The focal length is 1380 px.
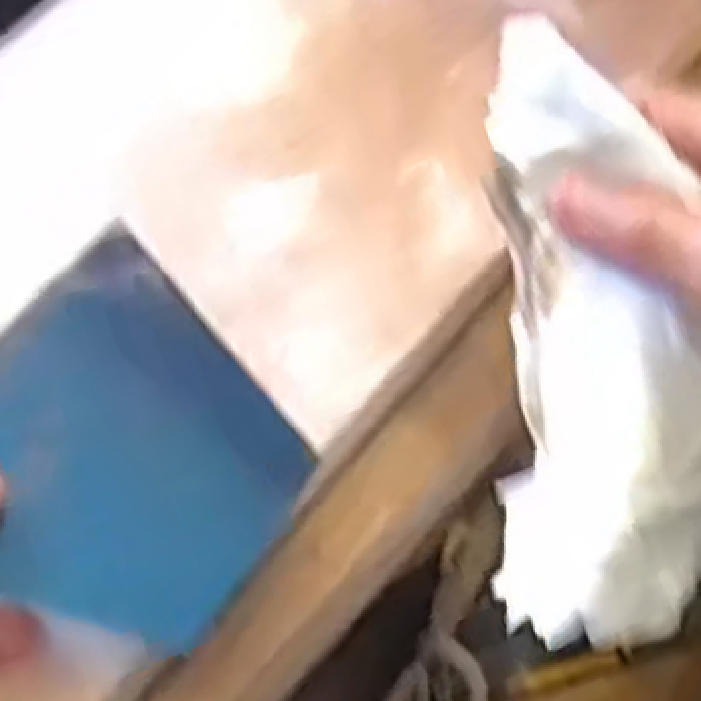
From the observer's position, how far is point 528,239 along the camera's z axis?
1.330 ft

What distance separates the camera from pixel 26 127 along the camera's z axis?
0.514m

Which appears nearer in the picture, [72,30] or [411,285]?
[411,285]

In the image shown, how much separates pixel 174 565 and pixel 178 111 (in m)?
0.189

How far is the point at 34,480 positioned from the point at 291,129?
6.97 inches

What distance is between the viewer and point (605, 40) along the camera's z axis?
517 millimetres

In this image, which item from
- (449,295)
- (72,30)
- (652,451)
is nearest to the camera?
(652,451)

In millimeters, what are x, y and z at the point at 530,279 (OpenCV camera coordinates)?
(53, -21, 408)

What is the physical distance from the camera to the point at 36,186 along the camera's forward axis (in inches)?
19.77

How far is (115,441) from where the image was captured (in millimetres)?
409

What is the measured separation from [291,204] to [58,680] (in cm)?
18.6

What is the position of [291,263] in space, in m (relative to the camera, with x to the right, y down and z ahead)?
(-0.020, -0.029, 0.473)

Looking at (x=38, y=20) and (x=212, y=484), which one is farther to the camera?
(x=38, y=20)

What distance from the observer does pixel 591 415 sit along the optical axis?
0.402 m

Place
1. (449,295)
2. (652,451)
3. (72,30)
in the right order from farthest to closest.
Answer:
(72,30)
(449,295)
(652,451)

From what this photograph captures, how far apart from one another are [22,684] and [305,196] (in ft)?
0.643

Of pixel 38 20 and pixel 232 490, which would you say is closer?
pixel 232 490

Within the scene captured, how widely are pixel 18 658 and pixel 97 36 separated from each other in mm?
256

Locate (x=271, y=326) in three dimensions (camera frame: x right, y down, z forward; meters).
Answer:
(-0.026, -0.007, 0.454)

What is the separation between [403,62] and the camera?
0.521 m

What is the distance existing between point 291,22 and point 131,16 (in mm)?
62

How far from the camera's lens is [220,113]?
516 mm

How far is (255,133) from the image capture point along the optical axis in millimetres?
510
